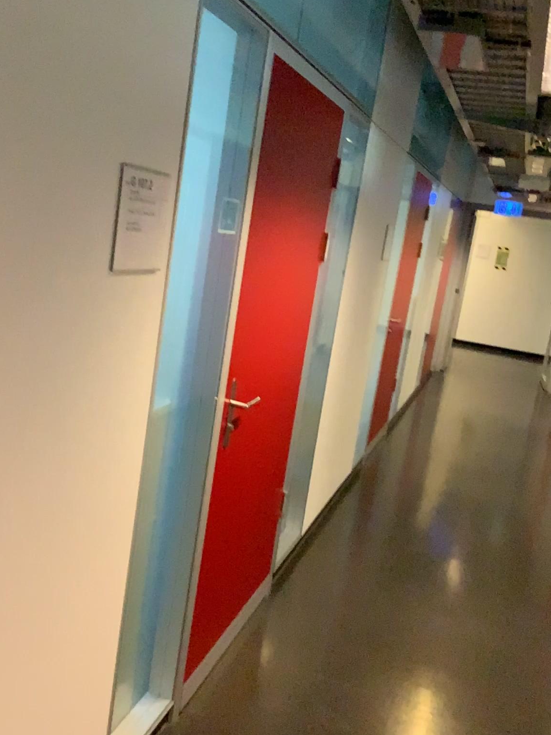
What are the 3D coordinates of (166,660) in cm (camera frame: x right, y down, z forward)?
(-35, 94, 249)

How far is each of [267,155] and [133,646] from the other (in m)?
1.51

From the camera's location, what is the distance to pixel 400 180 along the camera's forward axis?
460 cm

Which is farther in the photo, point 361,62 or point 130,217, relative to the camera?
point 361,62

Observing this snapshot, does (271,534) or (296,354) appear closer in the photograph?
(296,354)

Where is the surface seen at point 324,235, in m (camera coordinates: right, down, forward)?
(0.22, -0.59, 3.41)

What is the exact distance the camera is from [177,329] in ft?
7.37

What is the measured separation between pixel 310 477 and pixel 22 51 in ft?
10.1

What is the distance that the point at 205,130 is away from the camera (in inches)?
83.7

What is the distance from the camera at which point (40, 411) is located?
141 cm

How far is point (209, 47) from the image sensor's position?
6.83 feet

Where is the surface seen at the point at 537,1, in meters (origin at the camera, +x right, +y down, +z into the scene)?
(0.70, -0.98, 2.04)

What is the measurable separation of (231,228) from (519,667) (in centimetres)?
219

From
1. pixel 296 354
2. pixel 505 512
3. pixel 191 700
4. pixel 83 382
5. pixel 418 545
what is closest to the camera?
pixel 83 382

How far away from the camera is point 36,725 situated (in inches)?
64.7

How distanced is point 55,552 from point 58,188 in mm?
733

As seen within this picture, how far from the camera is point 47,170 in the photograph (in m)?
1.27

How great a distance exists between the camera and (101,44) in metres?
1.35

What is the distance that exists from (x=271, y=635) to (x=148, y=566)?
3.26 ft

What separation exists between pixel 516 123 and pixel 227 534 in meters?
2.57

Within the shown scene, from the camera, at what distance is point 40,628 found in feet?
5.15

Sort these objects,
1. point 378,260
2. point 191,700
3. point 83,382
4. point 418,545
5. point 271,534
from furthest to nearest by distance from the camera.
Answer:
point 378,260 > point 418,545 > point 271,534 > point 191,700 > point 83,382

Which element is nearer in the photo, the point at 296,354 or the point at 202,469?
the point at 202,469
